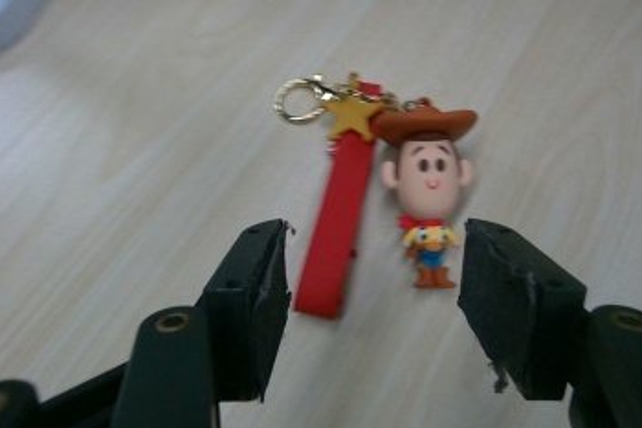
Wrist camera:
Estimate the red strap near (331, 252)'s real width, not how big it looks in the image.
Looks like 1.6 cm.
